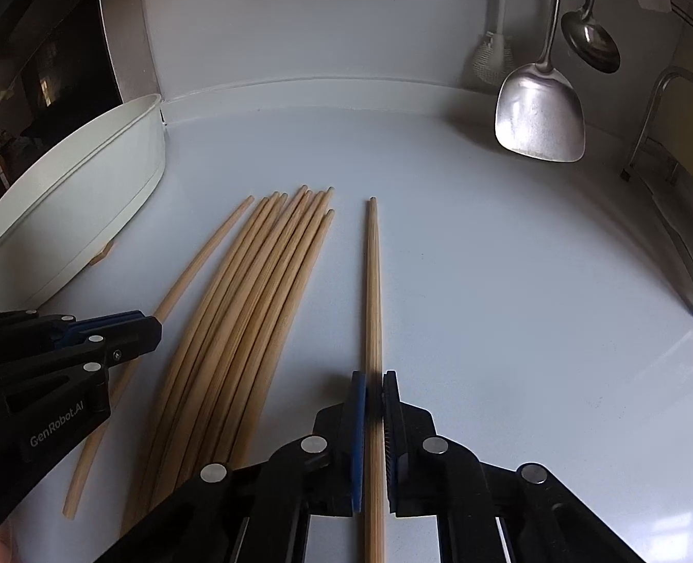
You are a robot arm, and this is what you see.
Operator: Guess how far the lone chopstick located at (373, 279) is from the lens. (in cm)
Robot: 16.2cm
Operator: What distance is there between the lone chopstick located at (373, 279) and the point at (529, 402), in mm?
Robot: 97mm
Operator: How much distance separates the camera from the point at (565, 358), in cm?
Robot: 12.5cm
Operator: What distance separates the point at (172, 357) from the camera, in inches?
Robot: 5.5in
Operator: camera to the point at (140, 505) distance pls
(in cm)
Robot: 8.8cm
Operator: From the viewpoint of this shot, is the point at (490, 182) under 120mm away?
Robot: no
